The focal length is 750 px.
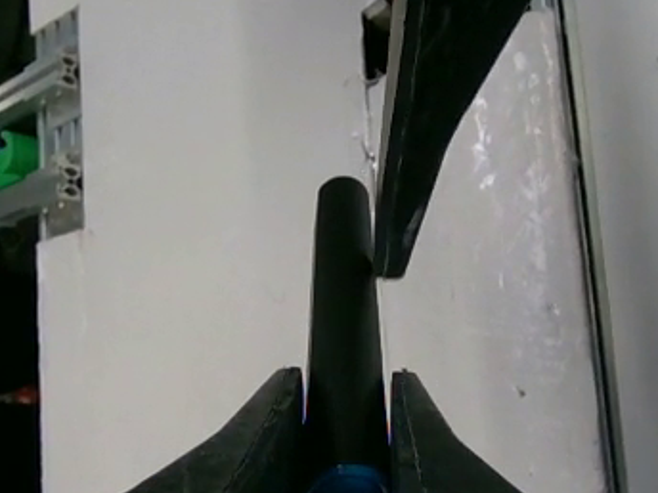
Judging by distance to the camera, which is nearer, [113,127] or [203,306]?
[203,306]

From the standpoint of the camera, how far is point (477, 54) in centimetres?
11.1

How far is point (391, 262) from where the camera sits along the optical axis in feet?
0.487

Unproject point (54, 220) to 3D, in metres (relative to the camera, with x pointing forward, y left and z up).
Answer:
(0.831, 0.295, 0.027)

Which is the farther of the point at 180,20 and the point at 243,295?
the point at 180,20

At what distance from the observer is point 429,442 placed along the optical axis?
0.100 m

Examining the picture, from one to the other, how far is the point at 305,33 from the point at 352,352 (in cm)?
50.7

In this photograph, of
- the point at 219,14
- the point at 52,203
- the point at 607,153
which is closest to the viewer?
the point at 607,153

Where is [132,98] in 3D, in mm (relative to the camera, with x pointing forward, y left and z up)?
(751, 189, 143)

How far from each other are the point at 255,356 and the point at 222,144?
18.6 centimetres

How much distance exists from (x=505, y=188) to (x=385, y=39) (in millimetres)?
158

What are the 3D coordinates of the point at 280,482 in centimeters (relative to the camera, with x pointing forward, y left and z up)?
(8.8, 0.6, -2.8)

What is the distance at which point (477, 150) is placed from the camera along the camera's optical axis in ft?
1.612

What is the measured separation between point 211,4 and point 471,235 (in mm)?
349

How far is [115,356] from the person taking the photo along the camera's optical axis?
73.3cm

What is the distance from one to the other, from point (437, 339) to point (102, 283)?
39.6cm

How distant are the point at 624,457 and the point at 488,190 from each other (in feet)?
0.603

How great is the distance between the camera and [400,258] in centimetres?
14.8

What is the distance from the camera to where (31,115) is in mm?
905

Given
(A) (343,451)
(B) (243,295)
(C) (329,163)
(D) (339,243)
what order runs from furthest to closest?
(B) (243,295) > (C) (329,163) > (D) (339,243) > (A) (343,451)

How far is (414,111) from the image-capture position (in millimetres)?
120

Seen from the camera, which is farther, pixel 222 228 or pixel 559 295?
pixel 222 228

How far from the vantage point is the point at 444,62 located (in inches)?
4.43
